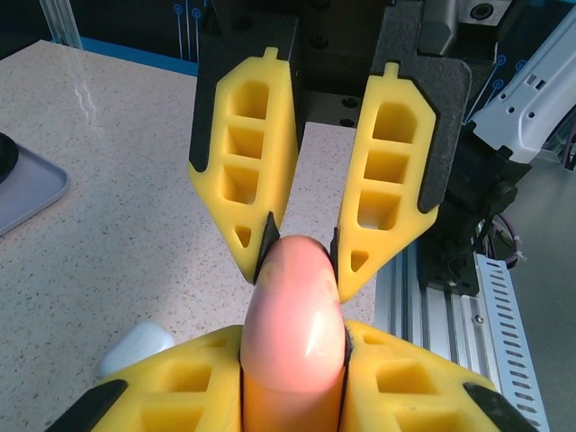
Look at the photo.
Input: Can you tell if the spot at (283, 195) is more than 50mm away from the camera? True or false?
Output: True.
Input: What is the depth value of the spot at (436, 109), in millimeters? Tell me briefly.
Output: The camera is 90mm from the spot at (436, 109).
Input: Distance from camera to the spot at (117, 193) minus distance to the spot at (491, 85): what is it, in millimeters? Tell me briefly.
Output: Close to -173mm.
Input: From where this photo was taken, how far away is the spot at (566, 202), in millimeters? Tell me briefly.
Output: Its depth is about 559mm.
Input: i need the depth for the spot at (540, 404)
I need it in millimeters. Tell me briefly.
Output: Looks like 335mm.
